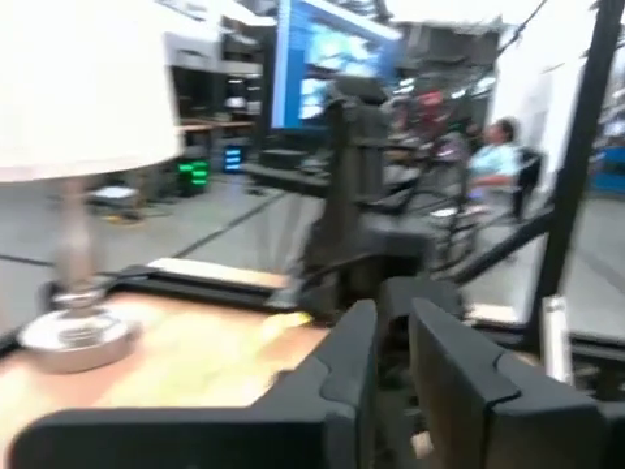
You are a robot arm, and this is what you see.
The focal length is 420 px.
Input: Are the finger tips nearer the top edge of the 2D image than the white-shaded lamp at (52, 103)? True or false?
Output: false
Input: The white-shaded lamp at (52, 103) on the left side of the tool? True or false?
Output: true
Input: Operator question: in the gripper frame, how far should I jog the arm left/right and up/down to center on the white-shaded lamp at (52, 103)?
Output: 0.292m left / 0.041m up
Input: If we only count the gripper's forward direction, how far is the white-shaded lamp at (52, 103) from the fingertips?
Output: about 0.317m
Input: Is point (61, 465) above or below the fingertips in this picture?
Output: below
